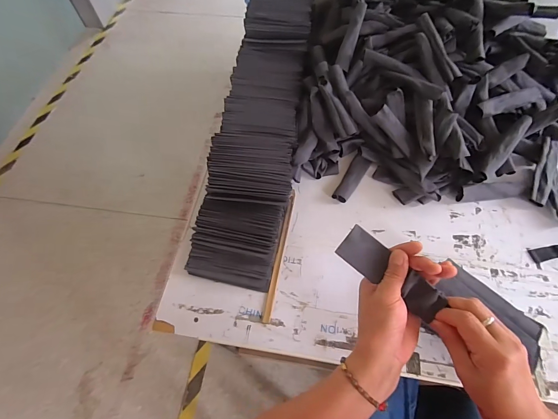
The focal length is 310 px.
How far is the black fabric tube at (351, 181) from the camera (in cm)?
64.3
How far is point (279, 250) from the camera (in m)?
0.579
